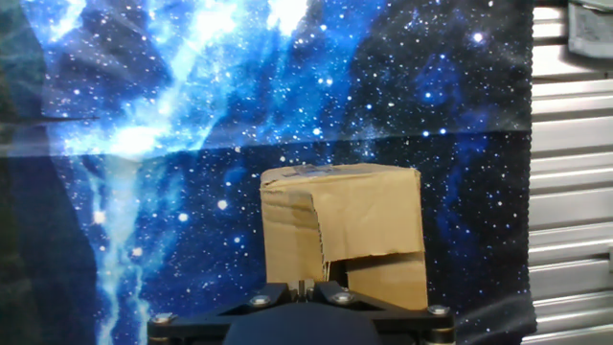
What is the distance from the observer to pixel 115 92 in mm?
407

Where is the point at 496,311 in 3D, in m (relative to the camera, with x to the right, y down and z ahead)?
(0.201, 0.154, 0.468)

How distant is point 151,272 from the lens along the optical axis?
1.384 ft

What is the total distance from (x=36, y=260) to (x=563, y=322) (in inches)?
21.70

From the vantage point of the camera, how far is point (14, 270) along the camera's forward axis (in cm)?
40.6

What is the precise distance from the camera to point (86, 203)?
410mm

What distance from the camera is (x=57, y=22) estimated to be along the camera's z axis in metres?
0.396

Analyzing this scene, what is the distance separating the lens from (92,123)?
0.406m

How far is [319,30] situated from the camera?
0.425 meters

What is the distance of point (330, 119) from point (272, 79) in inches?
2.75

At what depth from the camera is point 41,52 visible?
0.396 metres

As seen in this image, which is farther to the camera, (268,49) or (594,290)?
(594,290)

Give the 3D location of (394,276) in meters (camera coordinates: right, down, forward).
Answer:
(0.061, 0.078, 0.314)

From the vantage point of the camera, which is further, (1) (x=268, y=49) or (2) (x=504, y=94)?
(2) (x=504, y=94)

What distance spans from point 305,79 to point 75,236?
26.5 cm

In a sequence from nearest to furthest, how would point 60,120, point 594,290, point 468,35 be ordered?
point 60,120 < point 468,35 < point 594,290

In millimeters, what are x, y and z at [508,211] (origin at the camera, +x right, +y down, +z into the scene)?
(212, 45, 464)

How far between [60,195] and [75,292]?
0.306 ft

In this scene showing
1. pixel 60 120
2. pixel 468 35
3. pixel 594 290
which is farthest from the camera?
pixel 594 290

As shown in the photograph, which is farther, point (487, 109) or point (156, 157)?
point (487, 109)

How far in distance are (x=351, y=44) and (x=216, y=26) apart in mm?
132

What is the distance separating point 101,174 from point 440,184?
0.335 metres

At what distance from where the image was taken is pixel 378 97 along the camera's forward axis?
43.6cm
